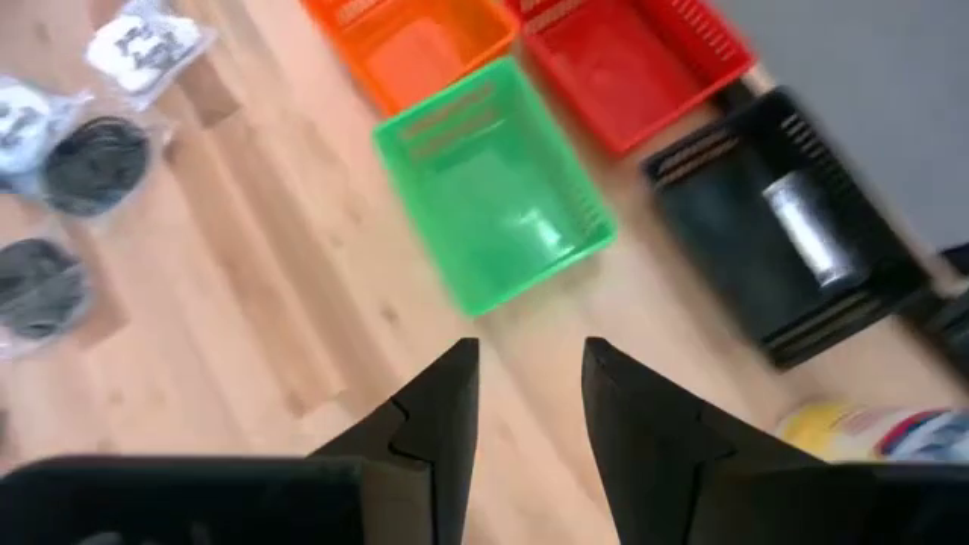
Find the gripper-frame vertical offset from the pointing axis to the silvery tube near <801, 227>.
It's 1.4 inches down in the gripper's frame.
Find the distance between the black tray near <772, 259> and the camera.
Roughly 13.8 inches.
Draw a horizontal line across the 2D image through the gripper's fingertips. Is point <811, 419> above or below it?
Point <811, 419> appears below the gripper's fingertips in the 2D image.
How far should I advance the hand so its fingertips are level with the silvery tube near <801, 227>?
Looks like 9.4 inches.
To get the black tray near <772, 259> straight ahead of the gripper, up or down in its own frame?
It's down.
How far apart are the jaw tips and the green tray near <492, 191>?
The green tray near <492, 191> is 11.3 inches away.
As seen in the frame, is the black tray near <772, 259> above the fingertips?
Yes.
